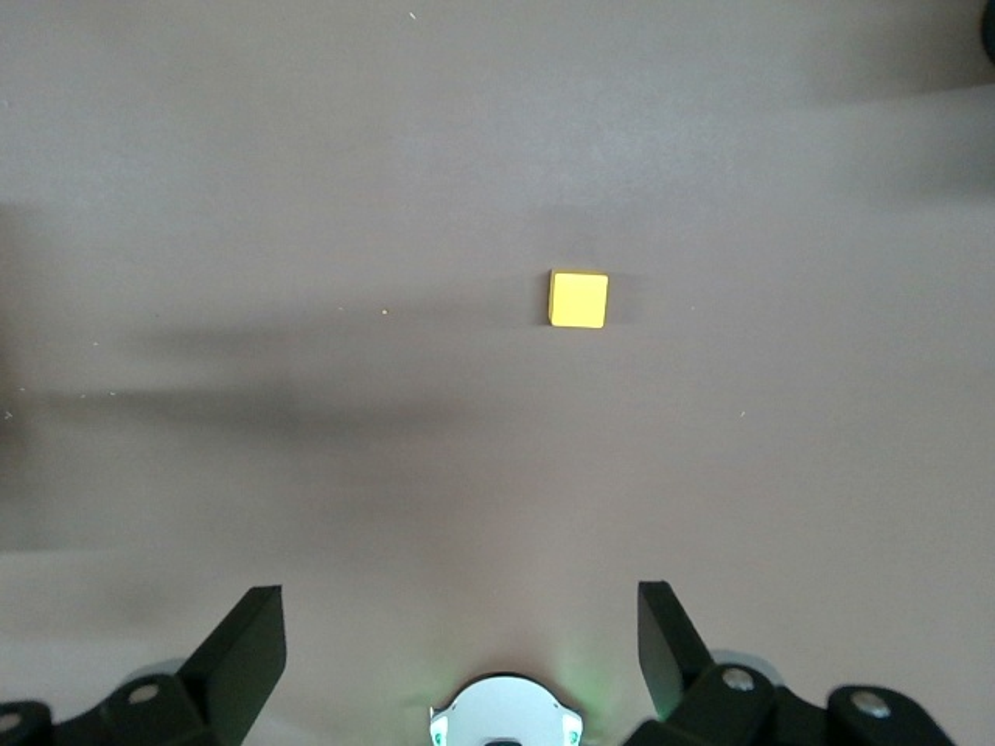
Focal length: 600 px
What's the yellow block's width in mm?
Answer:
55 mm
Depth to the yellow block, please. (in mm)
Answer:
564 mm
